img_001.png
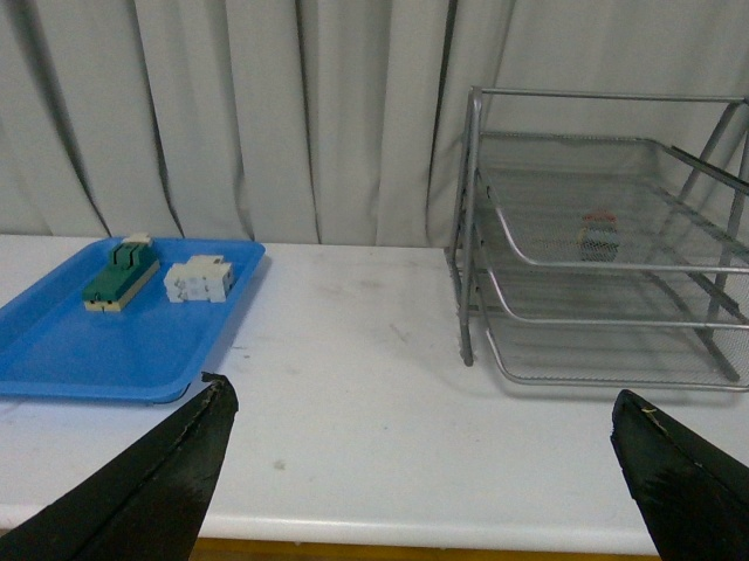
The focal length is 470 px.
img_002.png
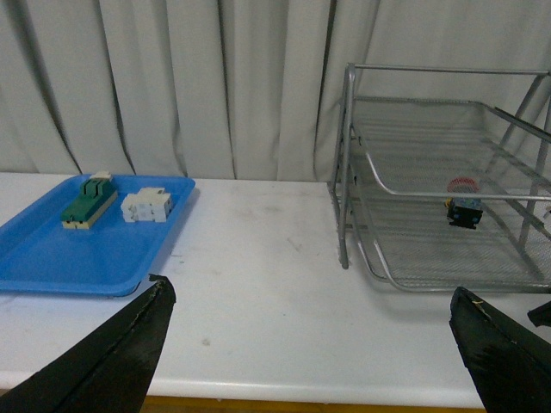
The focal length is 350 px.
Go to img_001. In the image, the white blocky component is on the left.
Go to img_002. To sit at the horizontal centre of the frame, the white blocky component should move right.
